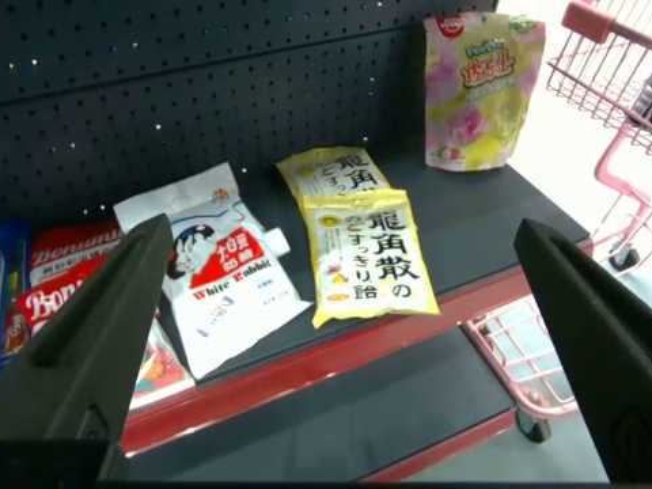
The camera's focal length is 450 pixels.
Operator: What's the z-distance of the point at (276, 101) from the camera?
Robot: 58.7 centimeters.
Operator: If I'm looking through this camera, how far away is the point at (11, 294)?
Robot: 46.4 centimeters.
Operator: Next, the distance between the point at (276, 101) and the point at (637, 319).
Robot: 54.7 centimeters.
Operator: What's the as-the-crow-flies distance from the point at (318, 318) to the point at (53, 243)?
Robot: 33.7 centimeters.
